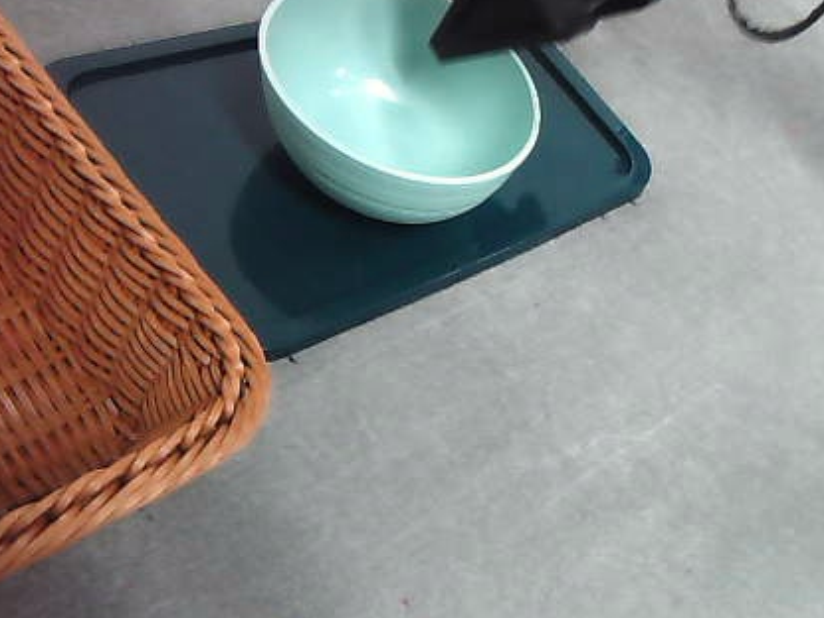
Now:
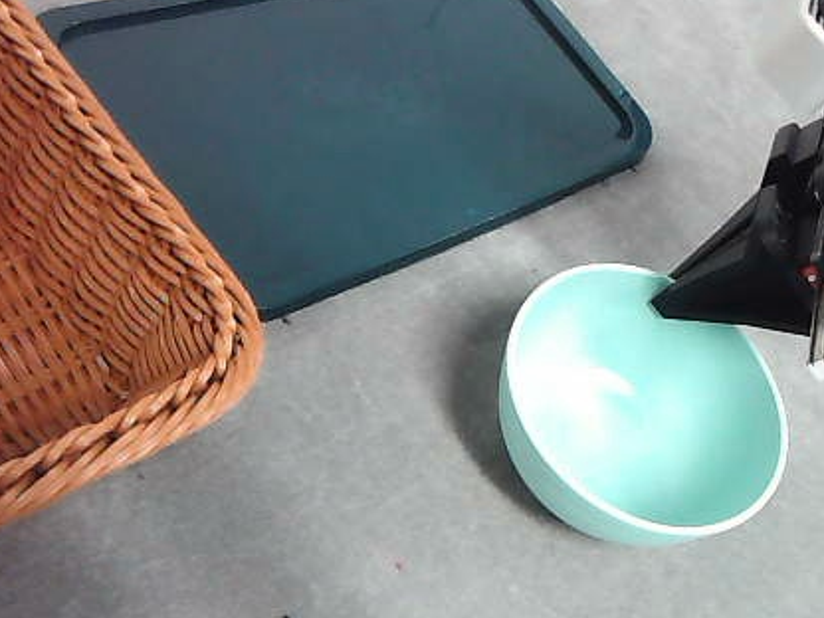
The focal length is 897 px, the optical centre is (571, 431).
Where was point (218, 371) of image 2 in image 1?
[226, 413]
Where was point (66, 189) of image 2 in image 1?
[76, 236]
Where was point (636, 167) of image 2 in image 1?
[636, 200]
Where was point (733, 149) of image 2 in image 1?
[733, 181]
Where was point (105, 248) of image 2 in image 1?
[115, 293]
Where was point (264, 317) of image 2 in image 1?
[271, 357]
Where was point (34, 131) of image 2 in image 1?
[44, 180]
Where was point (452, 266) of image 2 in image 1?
[455, 302]
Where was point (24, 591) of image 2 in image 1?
out of view
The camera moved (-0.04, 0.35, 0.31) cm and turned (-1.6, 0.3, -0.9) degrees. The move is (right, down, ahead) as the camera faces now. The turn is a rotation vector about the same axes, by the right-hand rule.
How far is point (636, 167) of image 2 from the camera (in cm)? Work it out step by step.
In image 1: (636, 200)
Lens distortion: small
With the camera's turn undone = (636, 200) rotated by (1.6, -0.3, 0.9) degrees = (636, 174)
Shift in y = 174 − 167 = 7 px, too small to triangulate
Depth by eye ≈ 48.5 cm
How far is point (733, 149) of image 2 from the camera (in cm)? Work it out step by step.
In image 1: (733, 181)
Lens distortion: small
With the camera's turn undone = (733, 181) rotated by (1.6, -0.3, 0.9) degrees = (734, 157)
Shift in y = 157 − 149 = 8 px, too small to triangulate
Depth by eye ≈ 52.7 cm
